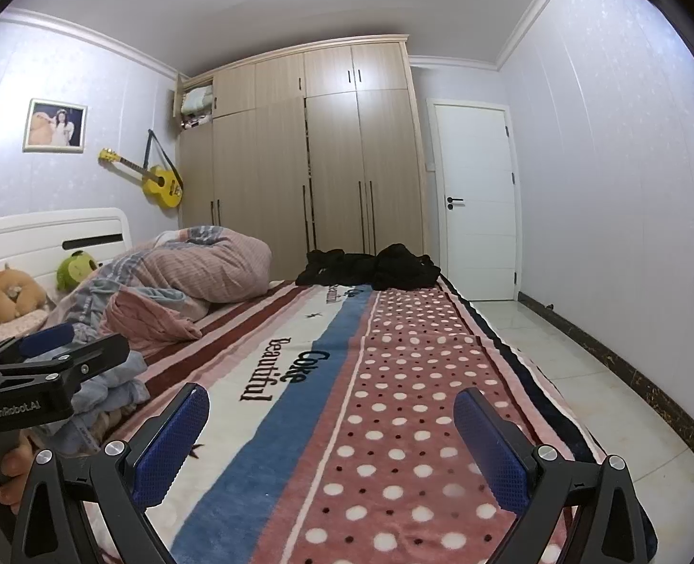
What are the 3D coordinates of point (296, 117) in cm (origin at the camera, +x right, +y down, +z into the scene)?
(-38.5, -133.2, 208.6)

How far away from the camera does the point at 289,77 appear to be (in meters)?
2.022

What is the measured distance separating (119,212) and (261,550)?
219.3 cm

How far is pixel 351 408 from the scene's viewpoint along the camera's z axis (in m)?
0.385

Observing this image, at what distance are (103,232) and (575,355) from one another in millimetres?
3128

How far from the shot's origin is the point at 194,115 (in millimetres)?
2176

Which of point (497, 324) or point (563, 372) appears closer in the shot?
point (563, 372)

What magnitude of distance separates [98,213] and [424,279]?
1975 millimetres

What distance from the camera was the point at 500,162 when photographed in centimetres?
245.9

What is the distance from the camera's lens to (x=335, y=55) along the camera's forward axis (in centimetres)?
194.0

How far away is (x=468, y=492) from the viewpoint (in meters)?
0.211

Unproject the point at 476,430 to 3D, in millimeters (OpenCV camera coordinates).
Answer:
(47, 52, 88)

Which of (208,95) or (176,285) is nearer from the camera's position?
(176,285)

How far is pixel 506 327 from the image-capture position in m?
2.036

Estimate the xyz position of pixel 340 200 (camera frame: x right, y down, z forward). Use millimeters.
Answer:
(-46, -621, 2180)

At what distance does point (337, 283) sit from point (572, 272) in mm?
1746

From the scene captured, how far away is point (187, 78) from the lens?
2.113m

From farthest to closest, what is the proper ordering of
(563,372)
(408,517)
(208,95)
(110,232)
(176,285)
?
(208,95), (110,232), (563,372), (176,285), (408,517)

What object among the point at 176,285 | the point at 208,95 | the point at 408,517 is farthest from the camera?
the point at 208,95

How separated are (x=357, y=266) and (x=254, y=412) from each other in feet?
3.111

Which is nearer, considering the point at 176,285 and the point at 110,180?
the point at 176,285

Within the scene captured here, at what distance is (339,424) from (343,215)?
1.973 meters

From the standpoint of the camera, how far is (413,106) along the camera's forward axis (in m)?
1.966
